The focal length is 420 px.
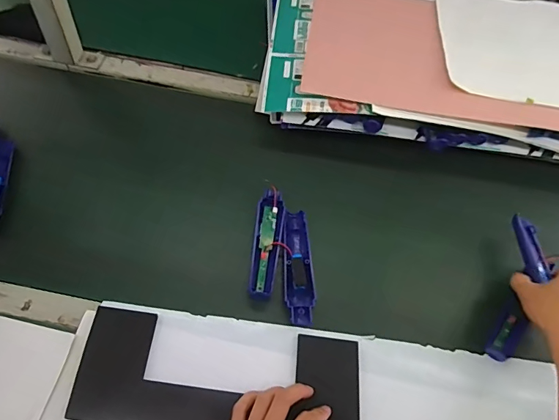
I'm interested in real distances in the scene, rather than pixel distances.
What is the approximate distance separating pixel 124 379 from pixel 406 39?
69.8cm

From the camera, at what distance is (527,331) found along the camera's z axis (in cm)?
55.7

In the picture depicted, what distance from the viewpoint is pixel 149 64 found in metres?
0.767

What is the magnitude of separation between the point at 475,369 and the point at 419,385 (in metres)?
0.077

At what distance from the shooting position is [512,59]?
80.3cm

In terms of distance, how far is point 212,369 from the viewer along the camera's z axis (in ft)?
1.600

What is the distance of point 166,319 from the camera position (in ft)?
1.673

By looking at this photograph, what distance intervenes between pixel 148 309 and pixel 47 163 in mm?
304

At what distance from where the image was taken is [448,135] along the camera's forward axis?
67.8cm

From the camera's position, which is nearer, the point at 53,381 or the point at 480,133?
the point at 53,381

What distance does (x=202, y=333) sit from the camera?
504 mm

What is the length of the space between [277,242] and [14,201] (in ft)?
1.267

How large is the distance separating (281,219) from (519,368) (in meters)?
0.353

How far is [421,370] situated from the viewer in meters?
0.524

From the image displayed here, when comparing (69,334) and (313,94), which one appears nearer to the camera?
(69,334)

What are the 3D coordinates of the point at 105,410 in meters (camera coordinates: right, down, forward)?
(-0.198, 0.228, 0.448)

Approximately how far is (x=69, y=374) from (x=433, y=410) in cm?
42.7

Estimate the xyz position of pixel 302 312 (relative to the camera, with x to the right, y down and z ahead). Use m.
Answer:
(0.028, 0.133, 0.537)

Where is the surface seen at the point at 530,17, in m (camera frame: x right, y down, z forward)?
(0.483, -0.370, 0.889)

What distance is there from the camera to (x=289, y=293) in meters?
0.556

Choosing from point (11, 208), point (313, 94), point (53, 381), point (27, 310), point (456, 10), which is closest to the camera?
point (53, 381)

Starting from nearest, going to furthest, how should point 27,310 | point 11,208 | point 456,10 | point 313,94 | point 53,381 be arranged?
point 53,381, point 27,310, point 11,208, point 313,94, point 456,10

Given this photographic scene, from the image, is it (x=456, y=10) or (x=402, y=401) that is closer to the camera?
(x=402, y=401)
